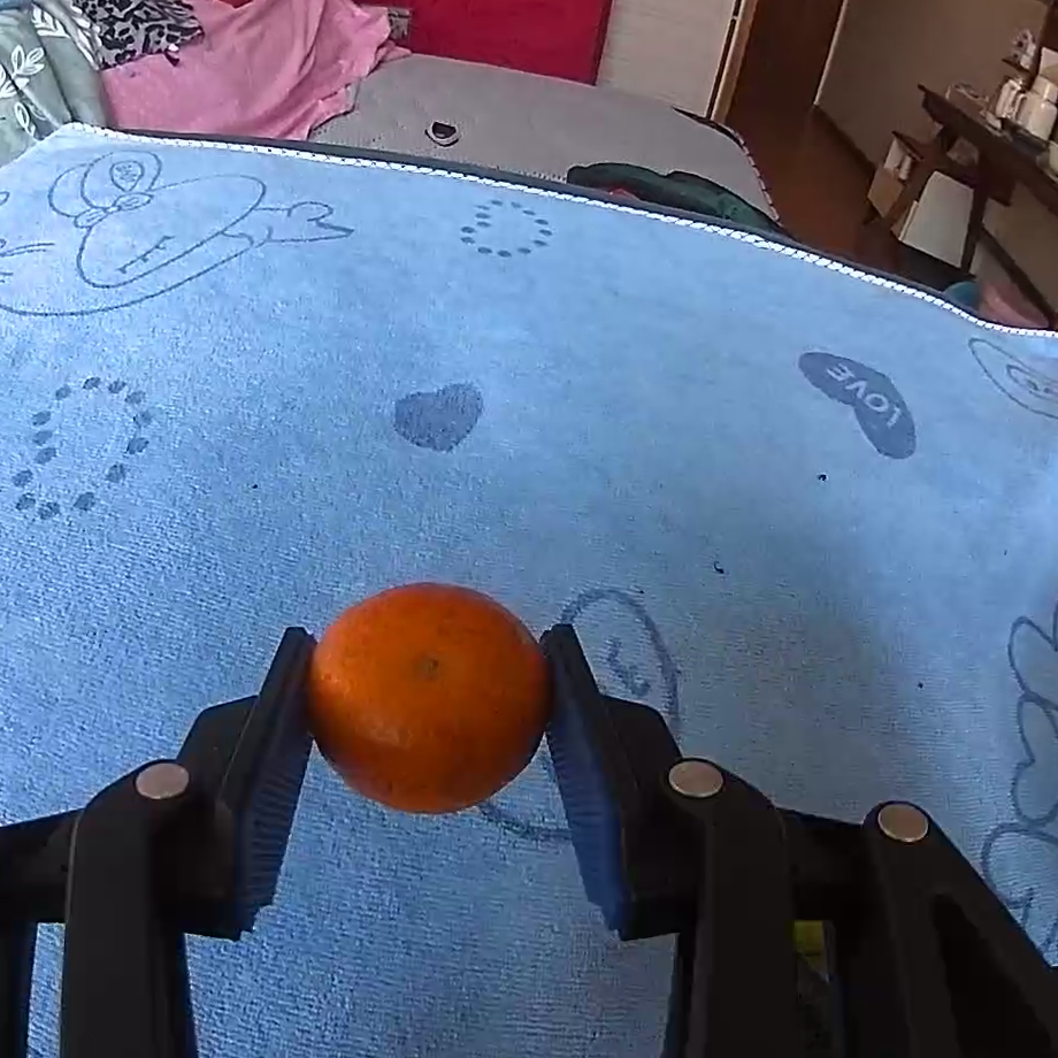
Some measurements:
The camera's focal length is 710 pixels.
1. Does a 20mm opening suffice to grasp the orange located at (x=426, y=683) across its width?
No.
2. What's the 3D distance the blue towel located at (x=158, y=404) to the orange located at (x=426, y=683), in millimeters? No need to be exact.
I get 186mm.
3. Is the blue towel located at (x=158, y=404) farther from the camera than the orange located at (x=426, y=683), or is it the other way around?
I'd go with the blue towel.
